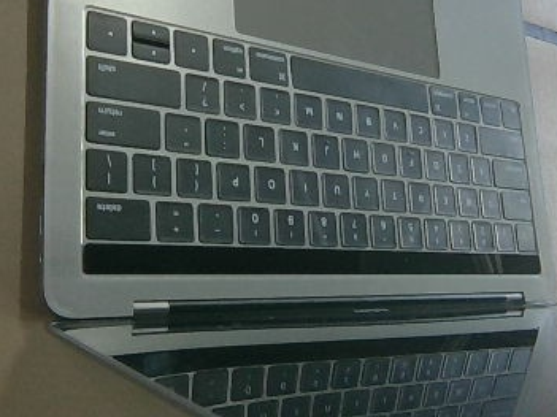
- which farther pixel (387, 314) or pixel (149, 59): pixel (387, 314)
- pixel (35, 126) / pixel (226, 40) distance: 3.7 inches
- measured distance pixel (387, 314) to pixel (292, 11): 6.1 inches
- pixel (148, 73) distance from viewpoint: 11.9 inches
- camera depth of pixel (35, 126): 11.0 inches
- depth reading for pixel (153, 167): 11.7 inches
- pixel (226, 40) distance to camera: 12.9 inches
